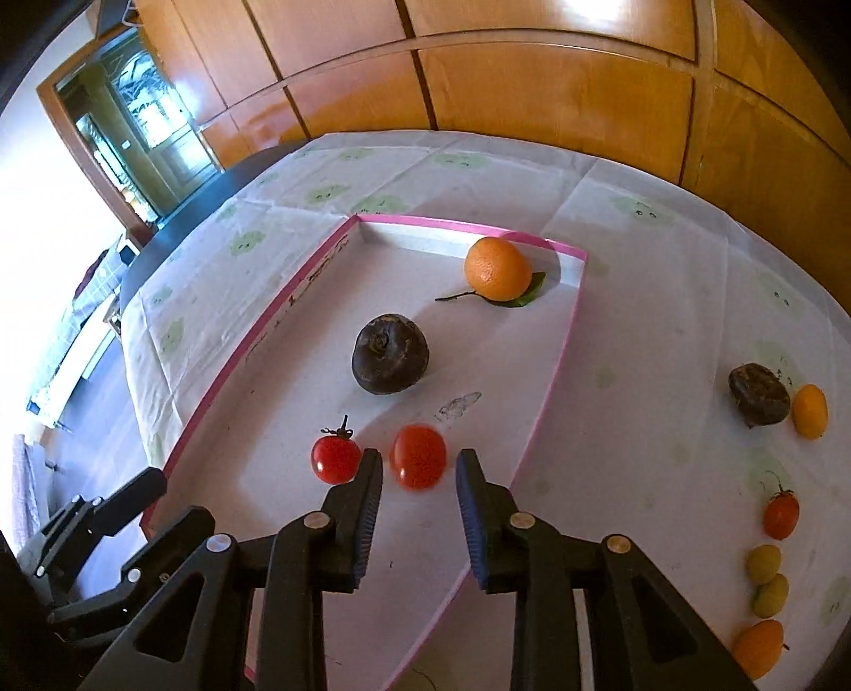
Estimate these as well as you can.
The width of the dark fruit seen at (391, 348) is 43 mm.
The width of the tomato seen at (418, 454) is 26 mm.
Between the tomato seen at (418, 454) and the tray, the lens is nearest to the tomato.
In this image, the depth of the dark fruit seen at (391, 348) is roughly 171 mm.
